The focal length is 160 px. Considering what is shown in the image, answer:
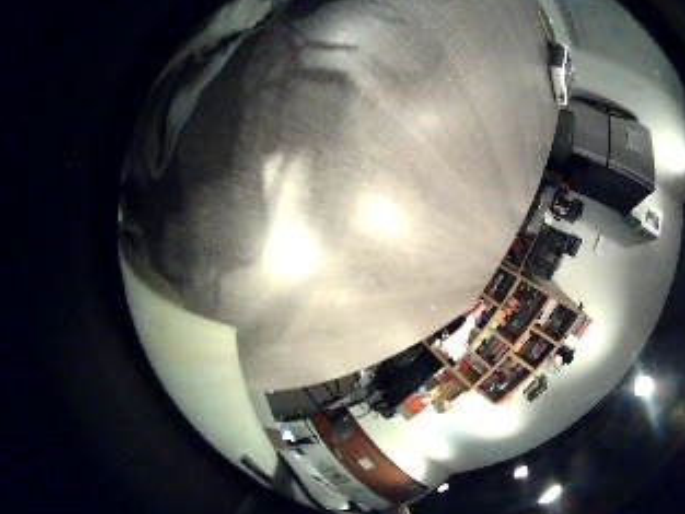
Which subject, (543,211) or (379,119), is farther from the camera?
(543,211)

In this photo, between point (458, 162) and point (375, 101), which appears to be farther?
point (458, 162)

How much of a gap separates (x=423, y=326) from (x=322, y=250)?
0.797 ft

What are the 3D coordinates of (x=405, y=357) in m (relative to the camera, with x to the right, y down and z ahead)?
(0.611, 1.190, 1.693)

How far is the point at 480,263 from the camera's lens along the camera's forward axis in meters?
0.235

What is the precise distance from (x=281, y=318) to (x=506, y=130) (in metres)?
0.300

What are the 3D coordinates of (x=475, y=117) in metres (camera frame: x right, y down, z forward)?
(0.102, -0.121, 0.074)

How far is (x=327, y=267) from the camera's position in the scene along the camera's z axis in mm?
118

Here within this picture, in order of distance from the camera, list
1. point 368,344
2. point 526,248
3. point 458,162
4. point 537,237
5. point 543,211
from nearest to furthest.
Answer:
point 458,162, point 368,344, point 543,211, point 537,237, point 526,248

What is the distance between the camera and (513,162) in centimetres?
11.9

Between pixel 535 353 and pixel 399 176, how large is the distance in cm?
219.9

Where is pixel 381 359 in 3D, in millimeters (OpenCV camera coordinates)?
(51, 175, 258)

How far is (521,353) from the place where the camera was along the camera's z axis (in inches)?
36.78

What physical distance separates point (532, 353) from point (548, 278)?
2.761 ft

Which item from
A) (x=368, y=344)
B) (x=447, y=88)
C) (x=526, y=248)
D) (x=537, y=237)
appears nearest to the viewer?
(x=447, y=88)

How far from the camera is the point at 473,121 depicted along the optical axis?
76mm

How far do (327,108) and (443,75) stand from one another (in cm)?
8.6

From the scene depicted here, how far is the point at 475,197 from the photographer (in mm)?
131

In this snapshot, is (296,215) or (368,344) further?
(368,344)

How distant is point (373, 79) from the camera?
0.183 ft

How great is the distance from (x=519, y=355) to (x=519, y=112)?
84.43 inches

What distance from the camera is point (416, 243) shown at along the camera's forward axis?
0.442 feet

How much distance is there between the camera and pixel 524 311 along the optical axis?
101.8cm
